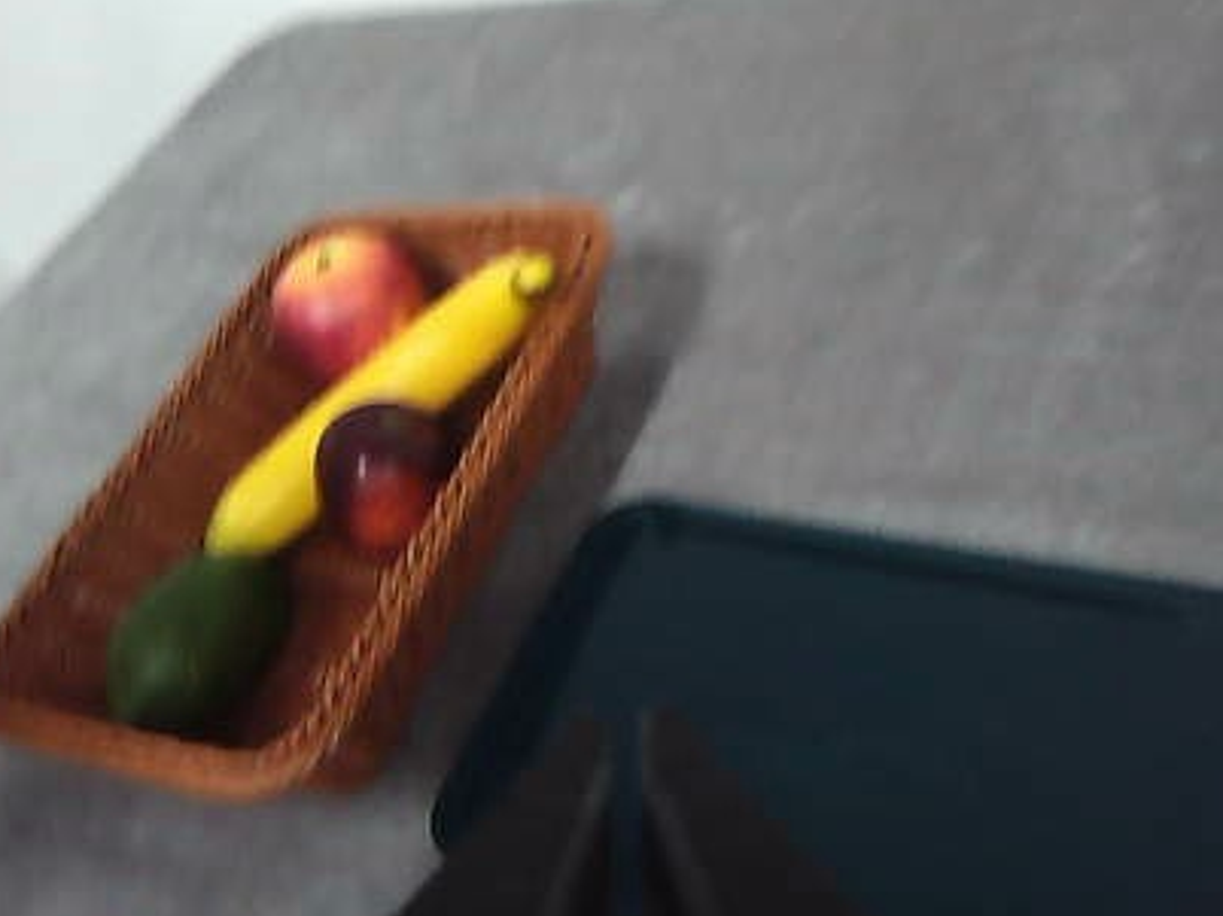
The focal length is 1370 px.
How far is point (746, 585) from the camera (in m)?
0.51
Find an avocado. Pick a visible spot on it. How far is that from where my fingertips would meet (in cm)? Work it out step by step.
Where the fingertips would meet: at (628, 754), depth ≈ 12.3 cm
Avocado: at (205, 628), depth ≈ 51.6 cm
Ahead = object depth − fingertip depth = 51.6 − 12.3 = 39.3 cm
Right of the fingertips ≈ -15.6 cm
Down from the fingertips ≈ 4.7 cm
Straight-line distance = √(ahead² + right² + down²) = √(39.3² + (-15.6)² + 4.7²) = 42.5 cm
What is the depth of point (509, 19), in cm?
89.0
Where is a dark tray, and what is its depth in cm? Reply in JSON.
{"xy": [1057, 765], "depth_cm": 41.7}
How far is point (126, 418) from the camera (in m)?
0.74
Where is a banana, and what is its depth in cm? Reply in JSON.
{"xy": [466, 330], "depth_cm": 57.0}
